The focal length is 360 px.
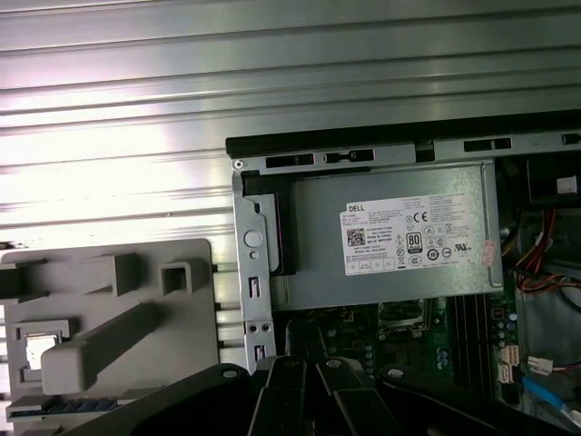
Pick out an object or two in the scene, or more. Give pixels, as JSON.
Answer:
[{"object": "grey fixture", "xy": [119, 309]}, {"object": "cpu", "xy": [35, 351]}]

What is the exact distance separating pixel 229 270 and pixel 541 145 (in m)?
0.281

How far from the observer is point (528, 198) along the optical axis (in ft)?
0.700

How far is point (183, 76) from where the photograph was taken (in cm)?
36.8

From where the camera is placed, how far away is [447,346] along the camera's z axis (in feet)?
1.161

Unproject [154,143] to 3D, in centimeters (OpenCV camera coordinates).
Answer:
(-13.8, -8.5, 37.0)

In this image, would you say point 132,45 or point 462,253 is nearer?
point 462,253

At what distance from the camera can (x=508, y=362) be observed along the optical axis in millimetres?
342

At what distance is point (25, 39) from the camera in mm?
371

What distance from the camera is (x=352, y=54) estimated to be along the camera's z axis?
14.27 inches

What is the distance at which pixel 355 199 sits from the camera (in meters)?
0.212

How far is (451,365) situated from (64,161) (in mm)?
447

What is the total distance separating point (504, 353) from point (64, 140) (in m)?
0.494

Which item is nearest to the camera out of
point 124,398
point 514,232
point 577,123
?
point 577,123

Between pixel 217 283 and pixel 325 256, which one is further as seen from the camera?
pixel 217 283

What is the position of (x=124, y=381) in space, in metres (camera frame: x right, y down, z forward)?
(-0.170, 0.162, 0.369)

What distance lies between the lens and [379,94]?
0.363 metres
